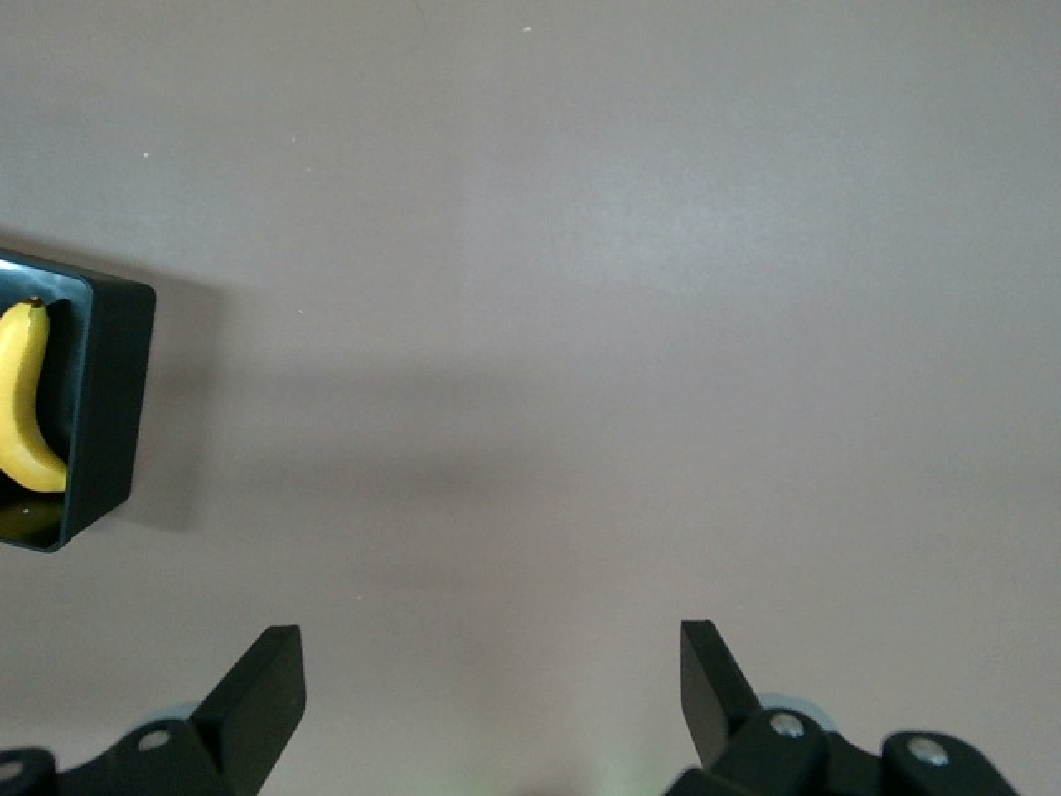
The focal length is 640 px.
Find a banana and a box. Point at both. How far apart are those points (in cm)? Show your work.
Banana: at (30, 463), depth ~ 56.2 cm
Box: at (90, 393), depth ~ 52.8 cm
Difference across the image ~ 9.8 cm
Depth difference = 56.2 - 52.8 = 3.4 cm
Distance = sqrt(difference across the image**2 + depth difference**2) = sqrt(9.8**2 + 3.4**2) = 10.4 cm
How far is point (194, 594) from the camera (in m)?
0.661
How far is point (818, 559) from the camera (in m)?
0.628
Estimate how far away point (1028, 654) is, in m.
0.636
